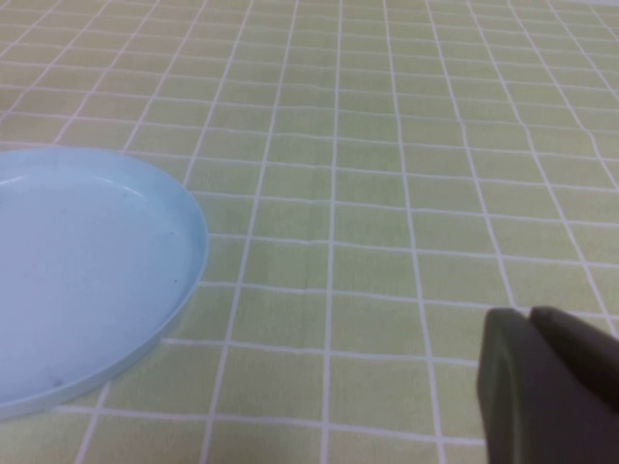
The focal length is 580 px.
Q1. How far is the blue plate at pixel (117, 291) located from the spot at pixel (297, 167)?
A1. Roughly 157 mm.

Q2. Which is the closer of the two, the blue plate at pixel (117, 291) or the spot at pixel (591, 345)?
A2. The spot at pixel (591, 345).

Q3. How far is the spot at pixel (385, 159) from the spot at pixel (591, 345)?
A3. Roughly 338 mm.

